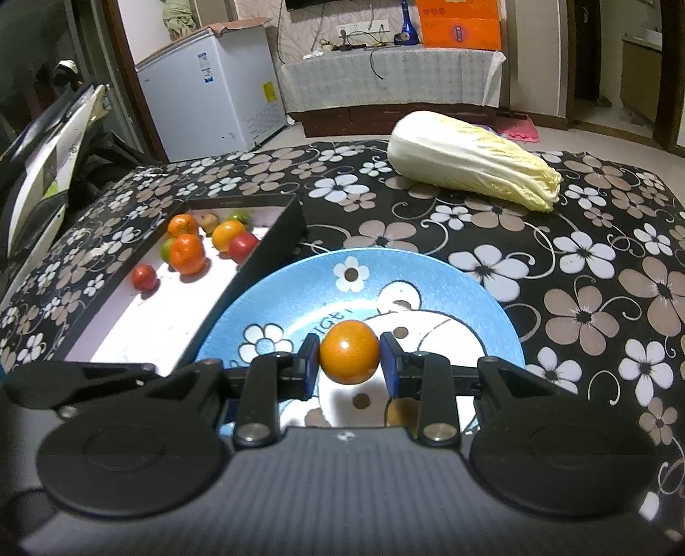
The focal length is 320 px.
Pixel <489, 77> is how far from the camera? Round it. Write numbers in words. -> One hundred twenty-seven centimetres
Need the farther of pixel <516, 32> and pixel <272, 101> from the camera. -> Pixel <272, 101>
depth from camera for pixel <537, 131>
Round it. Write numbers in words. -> One hundred forty-eight centimetres
